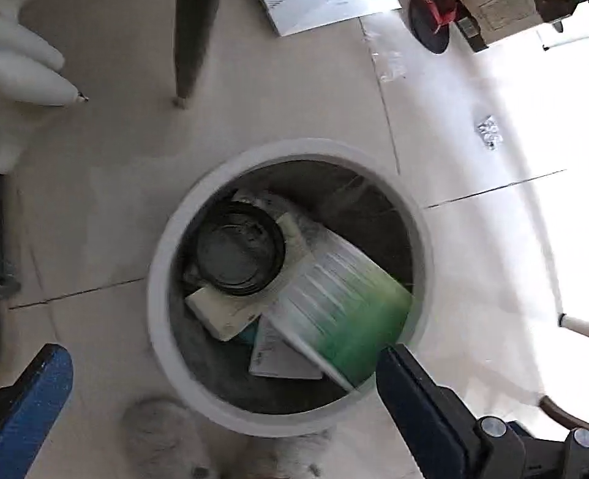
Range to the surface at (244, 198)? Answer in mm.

Around 380 millimeters.

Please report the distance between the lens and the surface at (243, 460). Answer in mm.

Around 532 millimeters.

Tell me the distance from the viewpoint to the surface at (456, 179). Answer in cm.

Around 65.7 centimeters.

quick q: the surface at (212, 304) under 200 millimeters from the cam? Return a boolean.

False

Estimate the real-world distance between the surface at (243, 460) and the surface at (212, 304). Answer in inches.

Around 13.4 inches.

